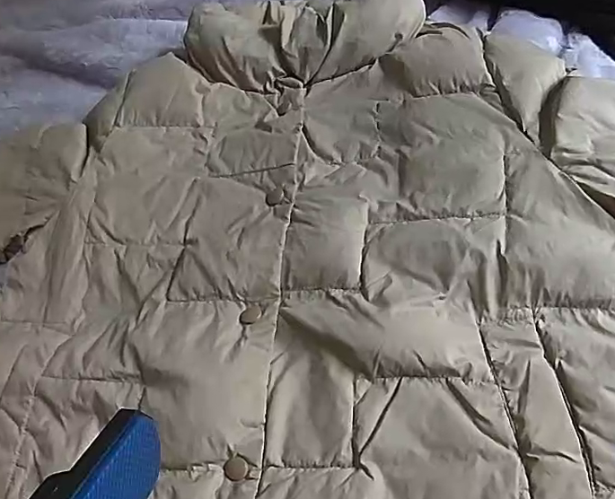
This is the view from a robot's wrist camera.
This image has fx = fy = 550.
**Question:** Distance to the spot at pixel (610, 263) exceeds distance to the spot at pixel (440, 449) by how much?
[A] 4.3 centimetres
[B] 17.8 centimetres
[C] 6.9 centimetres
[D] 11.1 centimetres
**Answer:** A

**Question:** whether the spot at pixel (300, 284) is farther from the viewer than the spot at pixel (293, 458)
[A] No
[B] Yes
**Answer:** B

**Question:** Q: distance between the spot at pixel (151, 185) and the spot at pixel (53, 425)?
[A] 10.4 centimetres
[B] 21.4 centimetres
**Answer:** B

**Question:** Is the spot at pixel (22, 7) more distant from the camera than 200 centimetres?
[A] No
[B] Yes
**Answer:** A

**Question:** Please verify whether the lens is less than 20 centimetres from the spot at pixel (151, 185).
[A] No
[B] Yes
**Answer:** A

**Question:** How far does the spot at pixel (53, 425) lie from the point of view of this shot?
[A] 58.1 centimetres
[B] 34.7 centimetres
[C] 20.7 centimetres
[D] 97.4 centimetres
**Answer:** B

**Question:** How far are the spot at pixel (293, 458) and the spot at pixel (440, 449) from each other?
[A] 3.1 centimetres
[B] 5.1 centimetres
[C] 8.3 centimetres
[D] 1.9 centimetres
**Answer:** C

